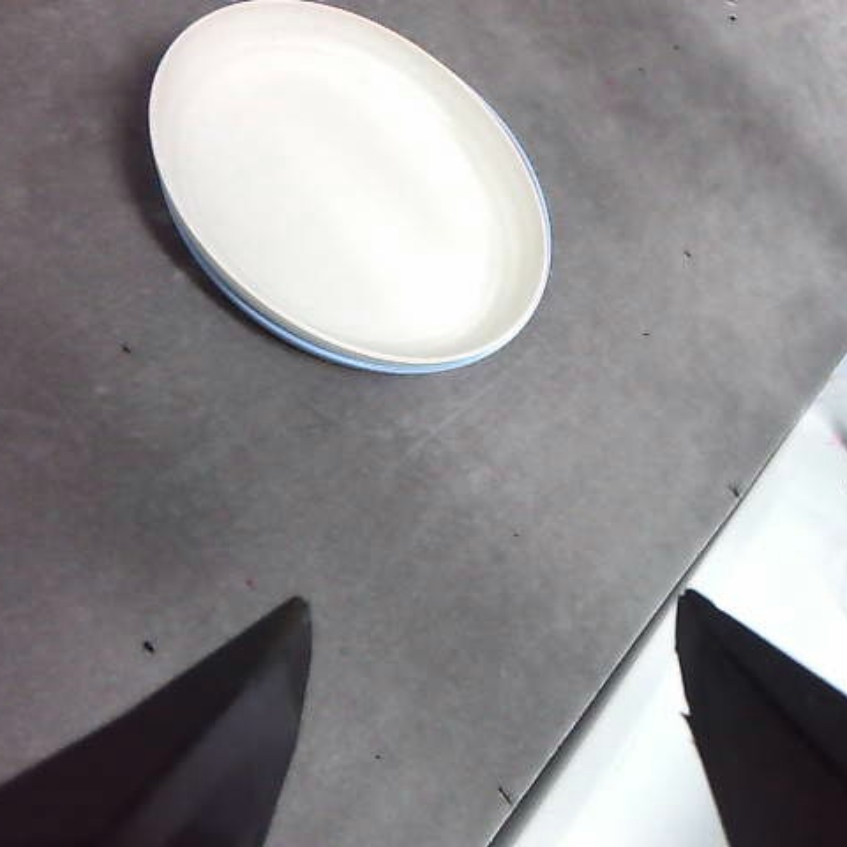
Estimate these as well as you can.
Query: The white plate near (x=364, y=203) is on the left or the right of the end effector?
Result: left
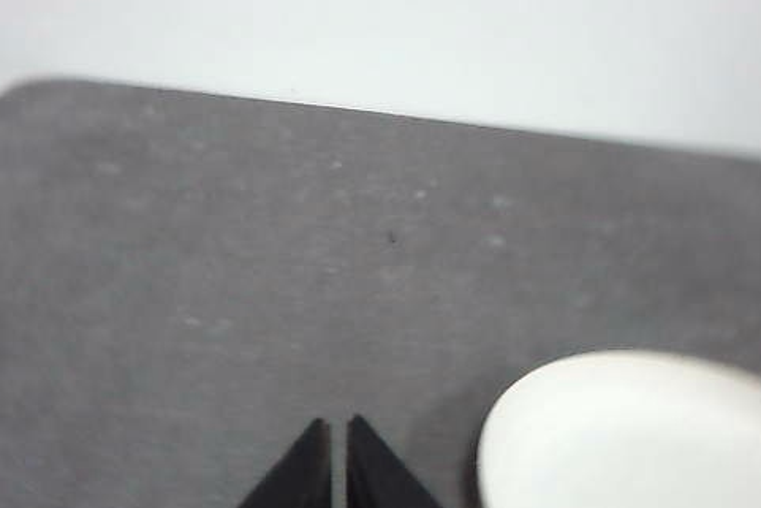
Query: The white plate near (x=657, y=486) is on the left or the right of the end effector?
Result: right
